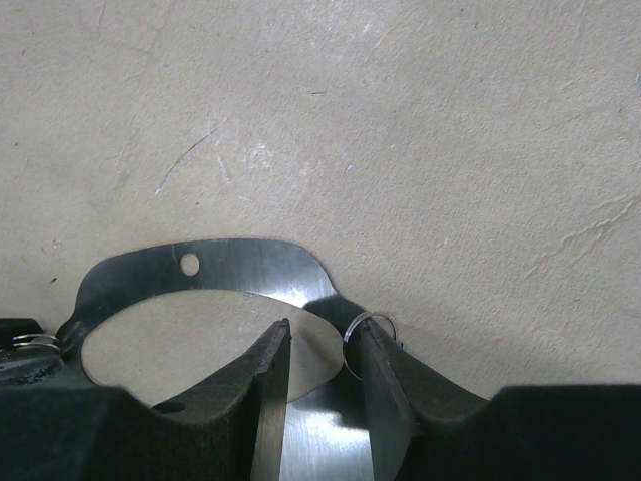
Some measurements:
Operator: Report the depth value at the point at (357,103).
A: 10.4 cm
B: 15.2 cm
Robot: B
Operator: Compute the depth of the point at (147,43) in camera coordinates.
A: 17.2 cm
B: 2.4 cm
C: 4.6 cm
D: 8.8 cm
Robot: A
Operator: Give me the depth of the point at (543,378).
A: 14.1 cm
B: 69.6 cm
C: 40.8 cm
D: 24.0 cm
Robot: A
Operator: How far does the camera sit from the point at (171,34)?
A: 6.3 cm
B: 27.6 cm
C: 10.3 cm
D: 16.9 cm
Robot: D
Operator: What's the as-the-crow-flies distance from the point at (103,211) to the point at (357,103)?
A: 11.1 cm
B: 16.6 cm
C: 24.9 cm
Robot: A
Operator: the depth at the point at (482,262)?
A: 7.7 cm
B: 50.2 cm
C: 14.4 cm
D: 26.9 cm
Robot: C
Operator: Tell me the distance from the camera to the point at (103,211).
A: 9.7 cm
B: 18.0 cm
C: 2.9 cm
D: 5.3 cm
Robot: B
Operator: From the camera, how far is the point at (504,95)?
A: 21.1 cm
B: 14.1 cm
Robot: B
